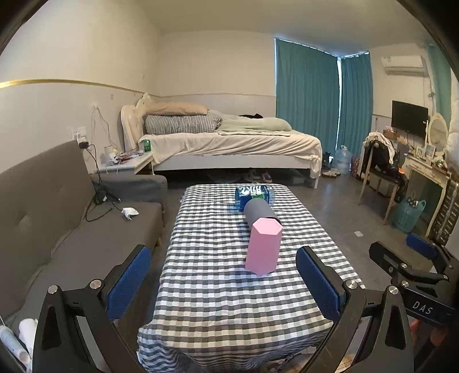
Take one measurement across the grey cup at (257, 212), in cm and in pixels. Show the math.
Real size: about 6.8 cm
Edges: (244, 215), (272, 209)
Size in pixels = sqrt((272 - 244)^2 + (215 - 209)^2) = 29 px
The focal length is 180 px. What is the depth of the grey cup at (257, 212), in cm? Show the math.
Distance from the camera = focal length * real size / size in pixels = 180 * 6.8 / 29 = 42.2 cm
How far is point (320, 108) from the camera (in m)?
2.930
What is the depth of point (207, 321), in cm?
22.0
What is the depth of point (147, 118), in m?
1.725
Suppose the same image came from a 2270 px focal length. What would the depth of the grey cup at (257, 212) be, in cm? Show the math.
Distance from the camera = focal length * real size / size in pixels = 2270 * 6.8 / 29 = 532.3 cm
